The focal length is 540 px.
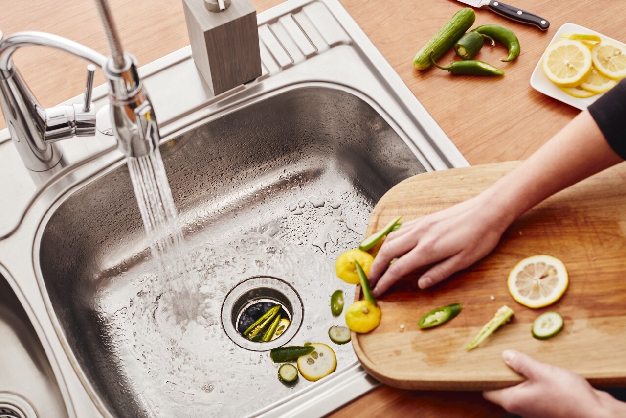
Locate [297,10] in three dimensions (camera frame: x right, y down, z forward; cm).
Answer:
(-4, -46, 126)

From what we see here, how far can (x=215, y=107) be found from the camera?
3.76 ft

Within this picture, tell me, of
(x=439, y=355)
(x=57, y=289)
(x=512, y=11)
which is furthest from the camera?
(x=512, y=11)

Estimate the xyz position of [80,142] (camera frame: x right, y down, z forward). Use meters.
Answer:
(-0.47, -0.14, 1.09)

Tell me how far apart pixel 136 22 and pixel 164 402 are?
83 cm

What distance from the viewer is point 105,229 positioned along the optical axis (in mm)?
1149

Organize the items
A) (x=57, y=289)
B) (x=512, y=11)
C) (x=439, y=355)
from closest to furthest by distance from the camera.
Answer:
(x=439, y=355), (x=57, y=289), (x=512, y=11)

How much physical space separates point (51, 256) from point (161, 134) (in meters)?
0.32

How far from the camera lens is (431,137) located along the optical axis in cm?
108

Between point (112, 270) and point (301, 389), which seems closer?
point (301, 389)

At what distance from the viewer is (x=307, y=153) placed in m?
1.32

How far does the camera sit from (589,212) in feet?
3.09

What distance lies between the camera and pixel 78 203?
1.06 meters

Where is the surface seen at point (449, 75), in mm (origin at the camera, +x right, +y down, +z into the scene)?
(296, -291, 1168)

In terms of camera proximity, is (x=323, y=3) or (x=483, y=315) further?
(x=323, y=3)

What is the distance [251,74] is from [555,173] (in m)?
0.64

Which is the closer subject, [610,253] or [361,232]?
[610,253]

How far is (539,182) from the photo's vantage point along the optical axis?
0.90 meters

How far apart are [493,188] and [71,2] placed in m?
1.03

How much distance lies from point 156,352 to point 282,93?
0.60 m

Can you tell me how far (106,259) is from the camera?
3.85ft

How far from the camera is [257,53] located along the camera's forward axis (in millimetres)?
1110

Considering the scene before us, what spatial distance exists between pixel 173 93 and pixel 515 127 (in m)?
0.72
